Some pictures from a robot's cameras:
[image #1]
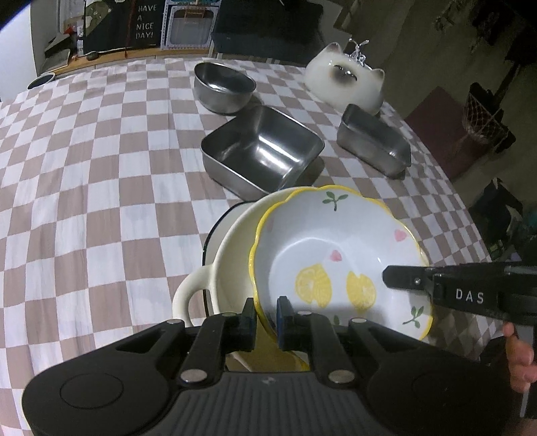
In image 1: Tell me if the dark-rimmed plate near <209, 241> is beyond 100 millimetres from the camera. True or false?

True.

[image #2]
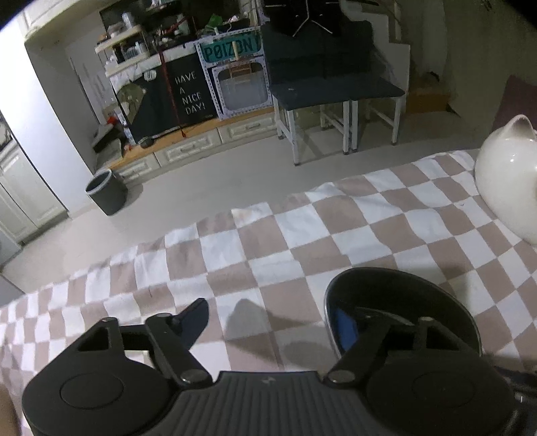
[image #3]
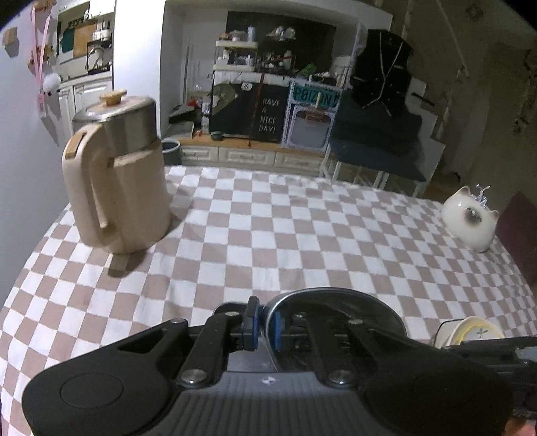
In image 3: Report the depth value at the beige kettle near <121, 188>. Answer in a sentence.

From the lens, the beige kettle near <121, 188> is about 281 millimetres away.

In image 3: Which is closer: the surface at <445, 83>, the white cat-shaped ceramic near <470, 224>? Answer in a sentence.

Measured from the camera, the closer of the surface at <445, 83> and the white cat-shaped ceramic near <470, 224> is the white cat-shaped ceramic near <470, 224>.

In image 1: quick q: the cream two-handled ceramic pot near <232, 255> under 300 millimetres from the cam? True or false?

True.

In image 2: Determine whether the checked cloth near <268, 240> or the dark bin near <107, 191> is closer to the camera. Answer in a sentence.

Depth-wise, of the checked cloth near <268, 240> and the dark bin near <107, 191>, the nearer is the checked cloth.

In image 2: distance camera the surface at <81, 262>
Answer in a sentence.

Along the camera's viewing axis, the surface at <81, 262> is 1356 millimetres out.

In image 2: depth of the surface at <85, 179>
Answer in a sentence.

The camera is separated from the surface at <85, 179> by 1503 millimetres.

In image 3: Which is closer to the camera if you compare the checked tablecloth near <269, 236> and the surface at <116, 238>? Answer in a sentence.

Looking at the checked tablecloth near <269, 236> and the surface at <116, 238>, the camera sits closer to the surface at <116, 238>.

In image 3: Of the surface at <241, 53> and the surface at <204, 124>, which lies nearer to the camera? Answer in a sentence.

From the camera's viewpoint, the closer of the surface at <241, 53> and the surface at <204, 124> is the surface at <241, 53>.

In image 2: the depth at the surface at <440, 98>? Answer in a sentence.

The picture puts the surface at <440, 98> at a depth of 1728 millimetres.

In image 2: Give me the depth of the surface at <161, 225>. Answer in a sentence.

The distance between the camera and the surface at <161, 225> comes out to 1405 millimetres.

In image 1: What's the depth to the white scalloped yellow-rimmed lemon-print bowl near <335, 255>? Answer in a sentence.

Looking through the camera, the white scalloped yellow-rimmed lemon-print bowl near <335, 255> is about 210 millimetres away.

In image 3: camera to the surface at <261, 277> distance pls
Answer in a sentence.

The surface at <261, 277> appears at a camera distance of 362 millimetres.

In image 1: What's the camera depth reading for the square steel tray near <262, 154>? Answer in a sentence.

The z-distance from the camera to the square steel tray near <262, 154> is 316 millimetres.

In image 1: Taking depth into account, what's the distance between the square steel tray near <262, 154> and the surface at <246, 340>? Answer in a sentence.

The Euclidean distance from the square steel tray near <262, 154> to the surface at <246, 340> measures 269 millimetres.

